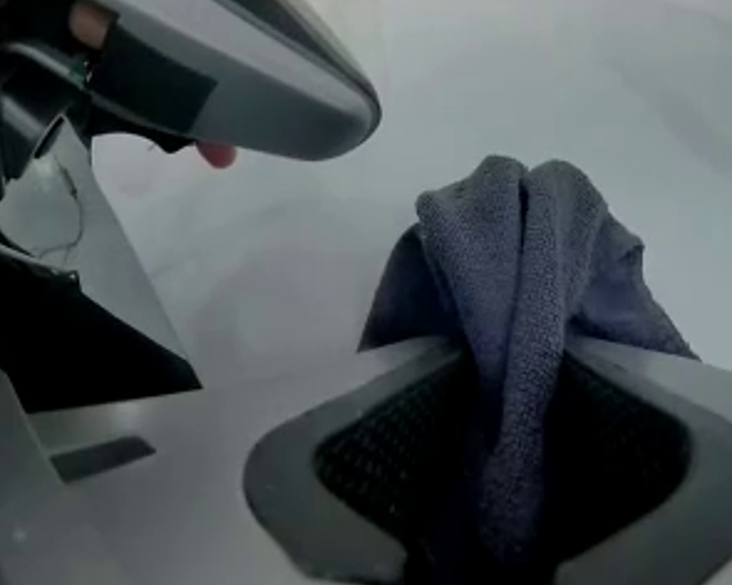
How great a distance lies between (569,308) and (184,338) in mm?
153

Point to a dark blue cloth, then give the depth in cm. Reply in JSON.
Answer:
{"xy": [509, 365], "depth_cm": 9.5}

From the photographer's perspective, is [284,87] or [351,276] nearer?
[284,87]

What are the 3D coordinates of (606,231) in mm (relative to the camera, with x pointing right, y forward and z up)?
(75, 103, 16)

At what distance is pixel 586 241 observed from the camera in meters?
0.10

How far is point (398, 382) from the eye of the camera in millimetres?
91

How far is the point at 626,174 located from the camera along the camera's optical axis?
5.96 inches

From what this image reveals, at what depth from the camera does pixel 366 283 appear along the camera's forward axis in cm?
16.3

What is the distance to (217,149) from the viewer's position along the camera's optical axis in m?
0.14

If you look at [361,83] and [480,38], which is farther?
[480,38]

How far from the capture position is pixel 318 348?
153 millimetres

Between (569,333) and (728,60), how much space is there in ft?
1.08

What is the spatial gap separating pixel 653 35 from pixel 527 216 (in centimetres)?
32.4

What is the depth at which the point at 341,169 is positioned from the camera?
0.21 meters

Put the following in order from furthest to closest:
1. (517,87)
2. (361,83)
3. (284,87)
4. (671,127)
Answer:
(517,87), (671,127), (361,83), (284,87)

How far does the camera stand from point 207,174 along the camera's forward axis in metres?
0.24

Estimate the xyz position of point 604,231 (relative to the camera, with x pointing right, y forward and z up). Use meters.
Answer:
(0.074, 0.102, 0.016)

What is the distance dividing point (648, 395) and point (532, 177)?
7.2 cm
